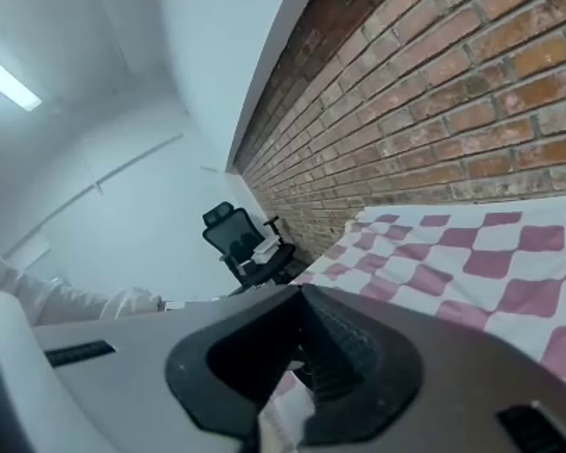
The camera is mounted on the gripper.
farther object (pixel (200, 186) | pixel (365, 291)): pixel (200, 186)
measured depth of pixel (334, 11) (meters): 0.368
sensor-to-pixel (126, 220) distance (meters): 2.314
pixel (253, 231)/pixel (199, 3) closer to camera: pixel (199, 3)
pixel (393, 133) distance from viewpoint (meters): 0.499
